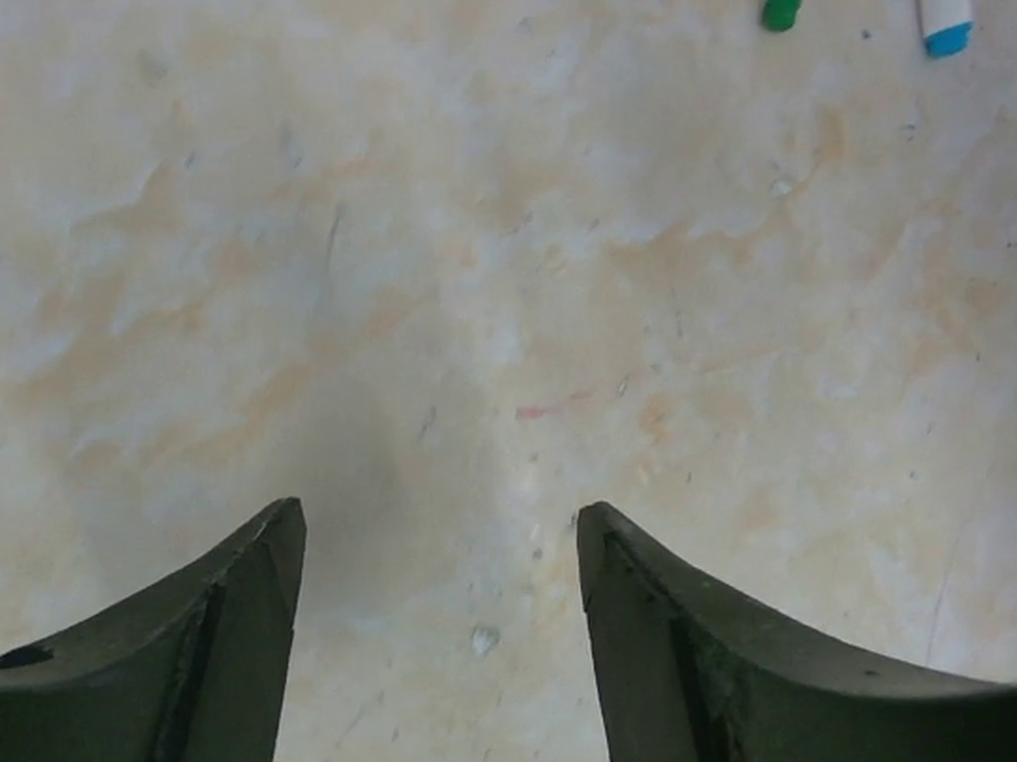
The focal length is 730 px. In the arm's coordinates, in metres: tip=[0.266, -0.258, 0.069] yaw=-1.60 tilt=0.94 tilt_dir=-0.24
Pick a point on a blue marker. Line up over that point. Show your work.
Blue marker: at (946, 10)
Spot straight below the gripper: (392, 504)
Offset right in the image ≈ 0.183 m
Offset up in the image ≈ 0.159 m
Image right, in the arm's axes = (cos(yaw), sin(yaw)) = (cos(-1.60), sin(-1.60)) = (-0.029, -1.000)
Image up, in the arm's axes = (-sin(yaw), cos(yaw)) = (1.000, -0.029)
Move = offset right × image right + offset up × image up = 0.183 × (-0.029, -1.000) + 0.159 × (1.000, -0.029) = (0.154, -0.188) m
Target = tip + move = (0.266, -0.258) + (0.154, -0.188) = (0.420, -0.446) m
Length of the move = √(0.154² + (-0.188)²) = 0.243 m
Lined up already (within 0.02 m)? 0.243 ≥ 0.02, so no
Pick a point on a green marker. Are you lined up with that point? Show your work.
Green marker: at (780, 15)
Spot straight below the gripper: (392, 504)
Offset right in the image ≈ 0.120 m
Offset up in the image ≈ 0.150 m
Image right, in the arm's axes = (cos(yaw), sin(yaw)) = (cos(-1.60), sin(-1.60)) = (-0.029, -1.000)
Image up, in the arm's axes = (-sin(yaw), cos(yaw)) = (1.000, -0.029)
Move = offset right × image right + offset up × image up = 0.120 × (-0.029, -1.000) + 0.150 × (1.000, -0.029) = (0.147, -0.124) m
Target = tip + move = (0.266, -0.258) + (0.147, -0.124) = (0.413, -0.382) m
Length of the move = √(0.147² + (-0.124)²) = 0.192 m
Lined up (within 0.02 m)? 0.192 ≥ 0.02, so no
